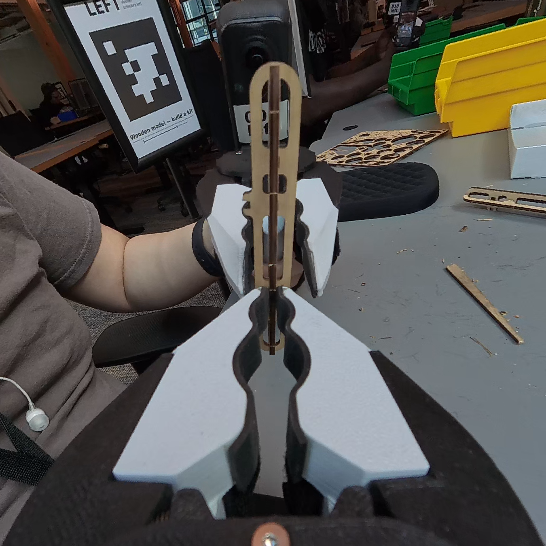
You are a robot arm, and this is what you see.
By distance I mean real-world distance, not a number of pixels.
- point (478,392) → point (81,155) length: 146.4 inches
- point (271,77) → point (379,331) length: 7.2 inches
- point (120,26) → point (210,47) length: 30.0 inches
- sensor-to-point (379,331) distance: 9.5 inches
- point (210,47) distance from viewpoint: 54.6 inches
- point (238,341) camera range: 3.8 inches
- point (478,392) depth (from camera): 7.1 inches
